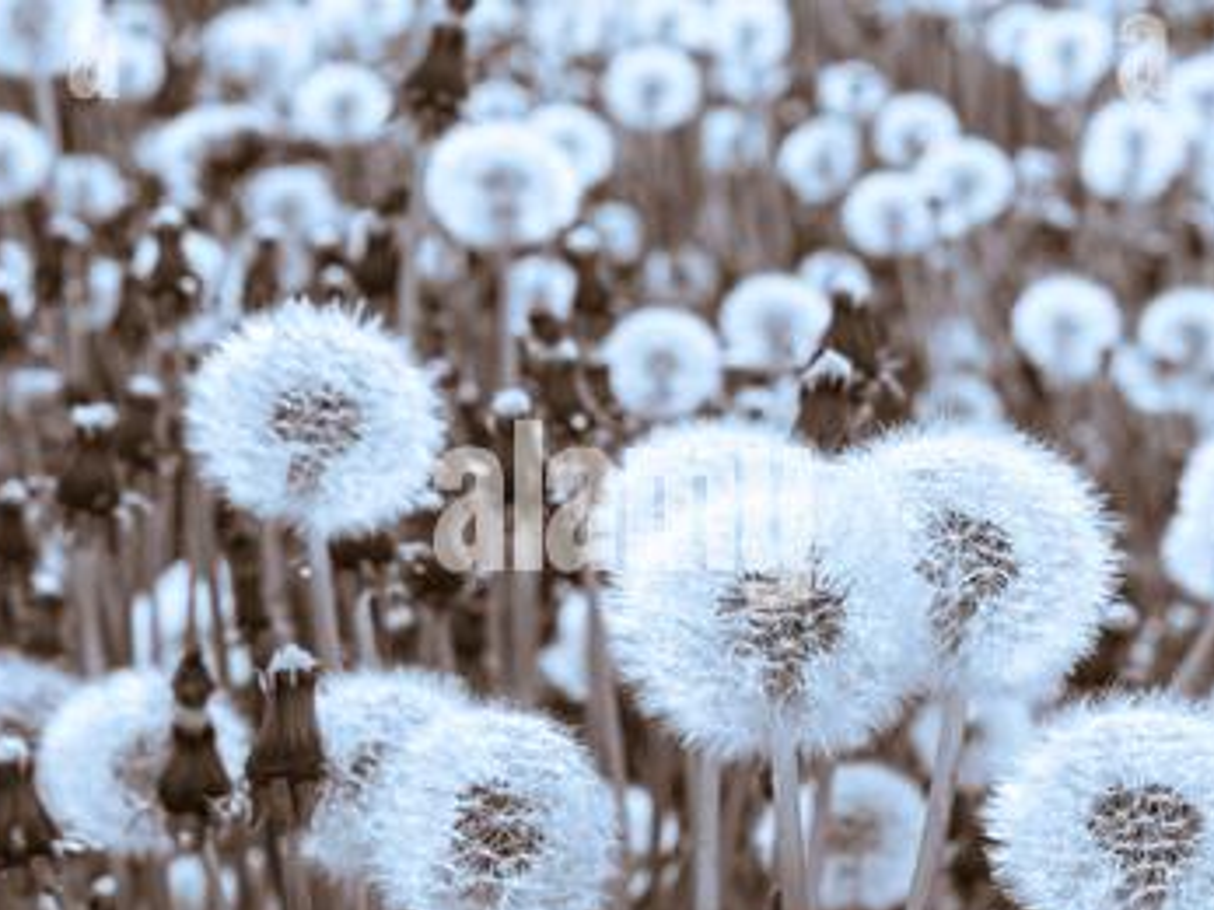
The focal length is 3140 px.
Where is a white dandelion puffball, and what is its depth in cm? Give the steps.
Position in the image: (767, 621)
Edge pixels: (607, 628), (911, 614)
Size in pixels = sqrt((911 - 607)^2 + (628 - 614)^2) = 304 px
Physical size ≈ 4.4 cm
Distance = focal length * physical size / size in pixels = 3140 * 4.4 / 304 = 45.4 cm
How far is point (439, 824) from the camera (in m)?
0.473
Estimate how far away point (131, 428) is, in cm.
61.4
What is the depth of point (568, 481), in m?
0.580
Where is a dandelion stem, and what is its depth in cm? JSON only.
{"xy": [925, 876], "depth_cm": 46.0}
